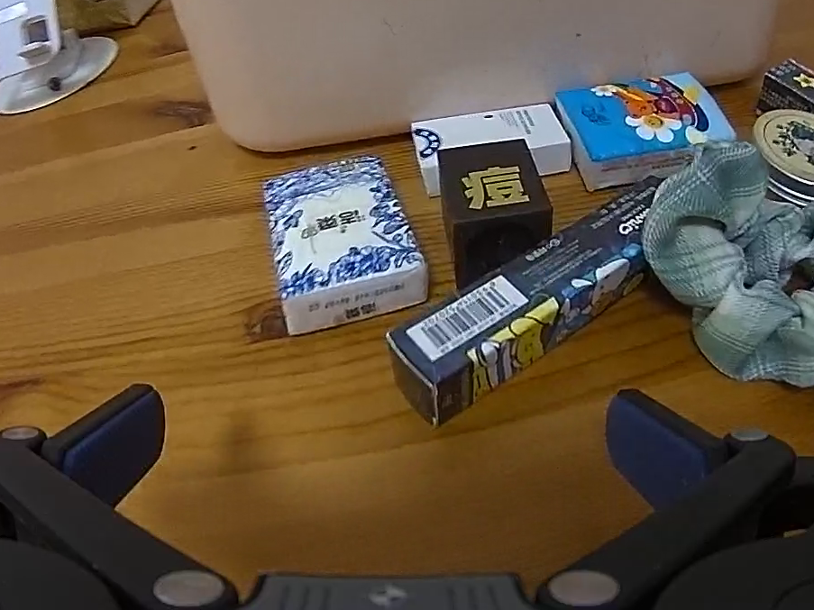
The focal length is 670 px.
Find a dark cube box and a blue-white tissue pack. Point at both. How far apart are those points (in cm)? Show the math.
Dark cube box: pixel (495, 207), depth ≈ 20.9 cm
Blue-white tissue pack: pixel (342, 243), depth ≈ 21.8 cm
Difference across the image ≈ 5.0 cm
Depth difference = 21.8 − 20.9 = 0.9 cm
Distance = √(difference across the image² + depth difference²) = √(5.0² + 0.9²) = 5.1 cm
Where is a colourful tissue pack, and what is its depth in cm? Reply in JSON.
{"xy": [644, 126], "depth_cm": 24.6}
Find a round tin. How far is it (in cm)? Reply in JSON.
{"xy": [810, 162], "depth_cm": 22.1}
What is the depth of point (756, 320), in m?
0.174
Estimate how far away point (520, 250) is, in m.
0.214
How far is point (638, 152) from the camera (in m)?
0.240
